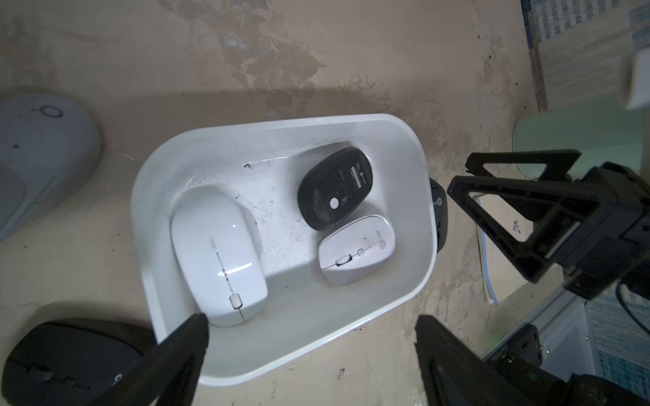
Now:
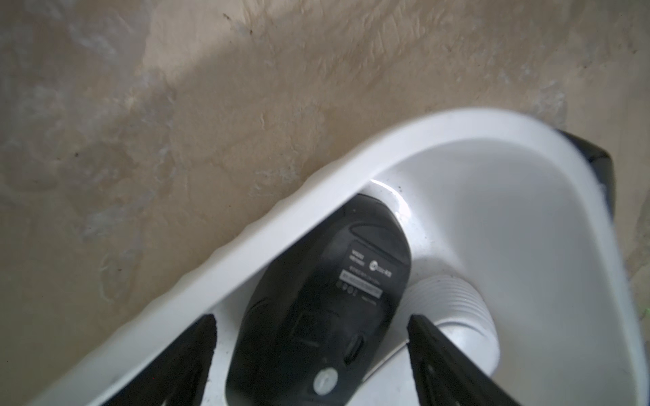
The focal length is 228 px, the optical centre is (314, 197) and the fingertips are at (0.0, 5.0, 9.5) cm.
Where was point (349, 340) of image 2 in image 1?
[346, 194]
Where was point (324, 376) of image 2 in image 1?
[334, 200]
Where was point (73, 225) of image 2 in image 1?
[262, 109]
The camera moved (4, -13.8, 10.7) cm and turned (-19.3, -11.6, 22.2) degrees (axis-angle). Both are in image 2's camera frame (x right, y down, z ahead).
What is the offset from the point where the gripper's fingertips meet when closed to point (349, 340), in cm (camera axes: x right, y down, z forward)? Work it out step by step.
Match in image 1: (346, 194)
Lens distortion: small
With the camera's turn undone = (346, 194) rotated by (19.3, 11.6, -22.2) degrees = (379, 90)
Parallax in y = 90 - 340 = -250 px
Pixels from centre = 90 - 197 = -107 px
Depth = (focal length * move down - pixels from centre * move ahead) / parallax = (228 * (-13.8) - (-107) * 10.7) / (-250) = (-3146.4 - (-1144.9)) / (-250) = -2001.5 / (-250) = 8.0 cm
Right of the camera: about 1.2 cm
Down from the camera: about 4.7 cm
Offset = (right, down, depth) - fingertips = (1.2, 4.7, 8.0) - (0.0, 5.0, 9.5) = (1.2, -0.3, -1.5) cm
Between the fingers? yes
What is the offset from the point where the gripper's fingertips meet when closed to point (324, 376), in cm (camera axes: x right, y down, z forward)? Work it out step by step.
Match in image 1: (334, 200)
Lens distortion: small
With the camera's turn undone = (334, 200) rotated by (19.3, 11.6, -22.2) degrees = (368, 102)
Parallax in y = 102 - 376 = -274 px
Pixels from centre = 102 - 197 = -95 px
Depth = (focal length * move down - pixels from centre * move ahead) / parallax = (228 * (-13.8) - (-95) * 10.7) / (-274) = (-3146.4 - (-1016.5)) / (-274) = -2129.9 / (-274) = 7.8 cm
Right of the camera: about 0.4 cm
Down from the camera: about 5.8 cm
Offset = (right, down, depth) - fingertips = (0.4, 5.8, 7.8) - (0.0, 5.0, 9.5) = (0.4, 0.8, -1.7) cm
Between the fingers? yes
